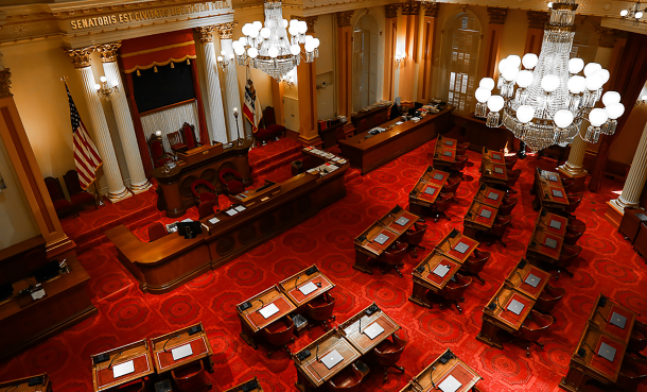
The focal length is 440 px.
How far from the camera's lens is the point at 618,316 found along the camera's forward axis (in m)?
6.52

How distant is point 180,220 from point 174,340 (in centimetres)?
442

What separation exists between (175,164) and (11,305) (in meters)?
4.43

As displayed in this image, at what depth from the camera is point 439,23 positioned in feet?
45.8

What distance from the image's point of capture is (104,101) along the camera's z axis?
10.0 meters

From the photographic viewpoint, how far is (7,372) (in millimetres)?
6832

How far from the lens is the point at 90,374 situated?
22.1 ft

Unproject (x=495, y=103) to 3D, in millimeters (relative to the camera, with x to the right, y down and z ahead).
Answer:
(2088, -1118, 5340)

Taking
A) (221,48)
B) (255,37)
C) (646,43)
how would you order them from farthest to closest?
(221,48) → (646,43) → (255,37)

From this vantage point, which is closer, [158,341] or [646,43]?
[158,341]

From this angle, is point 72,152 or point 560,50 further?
point 72,152

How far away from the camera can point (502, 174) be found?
10781 mm

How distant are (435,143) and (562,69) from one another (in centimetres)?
790

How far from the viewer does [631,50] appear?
32.1 feet

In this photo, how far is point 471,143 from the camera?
1389 centimetres

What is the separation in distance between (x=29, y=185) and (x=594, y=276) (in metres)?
10.6

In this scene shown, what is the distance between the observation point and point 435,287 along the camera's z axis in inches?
291

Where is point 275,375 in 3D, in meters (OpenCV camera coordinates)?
(-0.73, 2.70, 6.65)

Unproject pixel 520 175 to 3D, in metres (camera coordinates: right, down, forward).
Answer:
(5.39, -0.55, 12.09)

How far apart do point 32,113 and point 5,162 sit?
2061 mm

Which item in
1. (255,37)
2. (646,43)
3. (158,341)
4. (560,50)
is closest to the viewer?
(560,50)

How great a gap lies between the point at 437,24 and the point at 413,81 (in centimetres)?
193

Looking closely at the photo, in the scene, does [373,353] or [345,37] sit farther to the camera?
[345,37]
